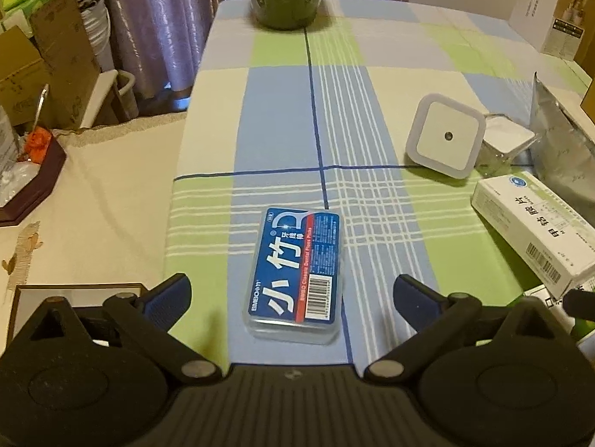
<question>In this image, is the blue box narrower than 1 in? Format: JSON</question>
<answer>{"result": false}</answer>
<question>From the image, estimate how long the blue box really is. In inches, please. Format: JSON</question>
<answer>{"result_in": 3.4}</answer>
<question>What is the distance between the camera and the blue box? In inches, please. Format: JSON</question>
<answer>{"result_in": 7.3}</answer>
